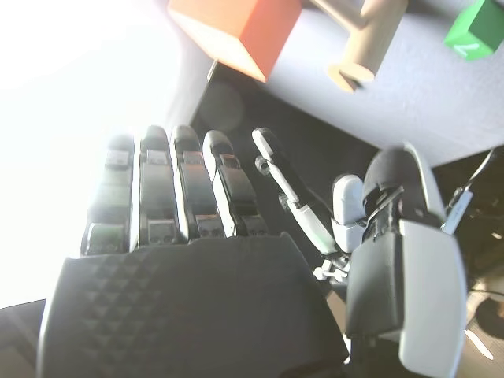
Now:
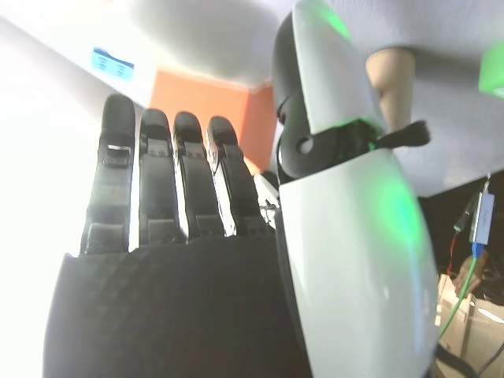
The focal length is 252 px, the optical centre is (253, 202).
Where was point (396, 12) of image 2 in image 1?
out of view
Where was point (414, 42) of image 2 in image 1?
out of view
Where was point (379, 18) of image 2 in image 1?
out of view
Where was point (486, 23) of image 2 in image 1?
out of view
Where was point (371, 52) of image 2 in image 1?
out of view
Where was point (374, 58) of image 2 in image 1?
out of view
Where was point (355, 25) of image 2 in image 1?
out of view
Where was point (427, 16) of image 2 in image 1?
out of view
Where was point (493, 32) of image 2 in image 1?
out of view
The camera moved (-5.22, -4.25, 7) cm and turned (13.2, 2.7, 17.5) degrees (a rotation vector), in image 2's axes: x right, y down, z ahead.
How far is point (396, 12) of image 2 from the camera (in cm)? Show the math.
In image 1: out of view, so can't triangulate
Depth: about 16.0 cm
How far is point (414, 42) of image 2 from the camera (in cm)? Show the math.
In image 1: out of view, so can't triangulate
Depth: about 18.2 cm
